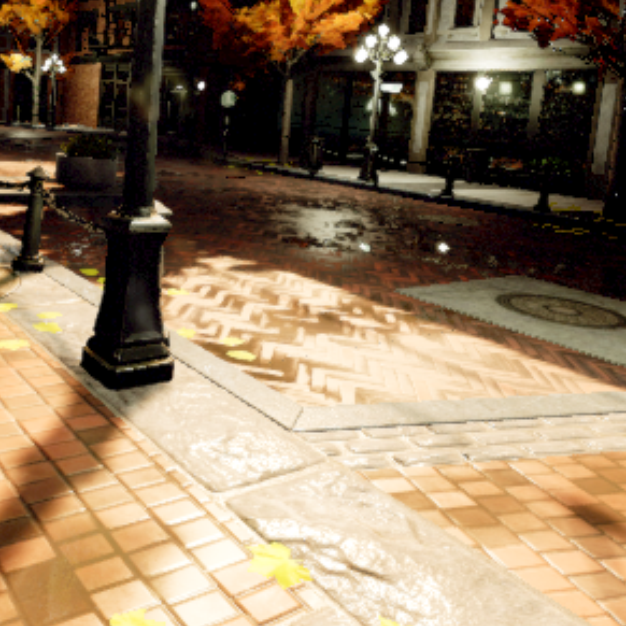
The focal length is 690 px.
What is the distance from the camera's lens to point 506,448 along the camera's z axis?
11.7 ft

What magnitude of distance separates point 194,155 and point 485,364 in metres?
18.8

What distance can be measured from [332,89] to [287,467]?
21657 mm

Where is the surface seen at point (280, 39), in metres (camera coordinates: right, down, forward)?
(-0.79, -7.15, 17.32)

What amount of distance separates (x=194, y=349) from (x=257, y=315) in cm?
144

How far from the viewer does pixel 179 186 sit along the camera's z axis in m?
13.6

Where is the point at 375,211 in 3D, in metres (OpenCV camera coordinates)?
(1.04, -1.85, 12.56)

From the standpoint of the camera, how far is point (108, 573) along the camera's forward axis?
226 cm

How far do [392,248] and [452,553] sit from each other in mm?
6707

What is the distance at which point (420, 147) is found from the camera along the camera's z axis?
20.4m

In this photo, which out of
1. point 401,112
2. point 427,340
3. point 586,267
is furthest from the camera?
point 401,112

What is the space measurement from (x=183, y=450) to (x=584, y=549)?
1.51 metres

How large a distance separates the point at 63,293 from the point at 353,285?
9.82 feet

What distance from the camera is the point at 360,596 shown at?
2371 millimetres

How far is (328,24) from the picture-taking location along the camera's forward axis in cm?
1693

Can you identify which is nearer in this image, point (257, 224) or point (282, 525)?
point (282, 525)

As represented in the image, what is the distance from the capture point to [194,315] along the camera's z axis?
211 inches

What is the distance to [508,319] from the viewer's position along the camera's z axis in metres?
6.36

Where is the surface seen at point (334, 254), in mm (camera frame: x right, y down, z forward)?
(213, -720, 8314)

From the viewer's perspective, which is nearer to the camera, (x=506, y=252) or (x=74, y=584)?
(x=74, y=584)

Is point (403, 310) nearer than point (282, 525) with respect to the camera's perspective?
No

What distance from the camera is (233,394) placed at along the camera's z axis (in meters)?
3.66

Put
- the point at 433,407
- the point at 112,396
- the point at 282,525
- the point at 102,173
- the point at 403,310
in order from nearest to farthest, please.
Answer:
the point at 282,525 → the point at 112,396 → the point at 433,407 → the point at 403,310 → the point at 102,173
